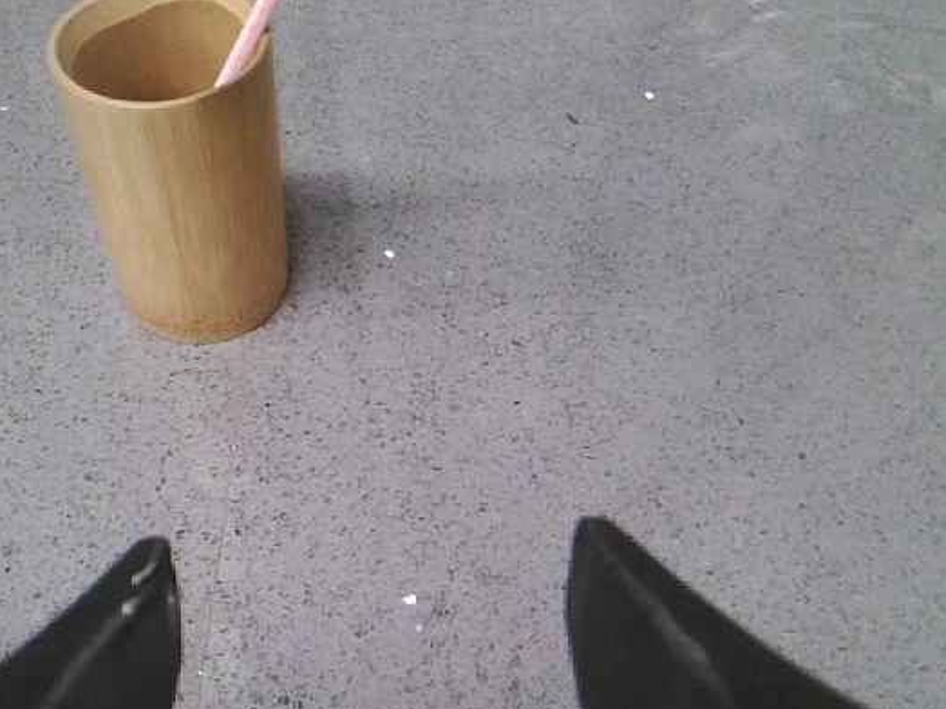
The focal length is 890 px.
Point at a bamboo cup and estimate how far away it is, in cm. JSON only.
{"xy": [178, 154], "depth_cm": 31.4}
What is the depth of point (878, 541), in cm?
35.0
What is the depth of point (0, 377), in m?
0.388
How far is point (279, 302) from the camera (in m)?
0.415
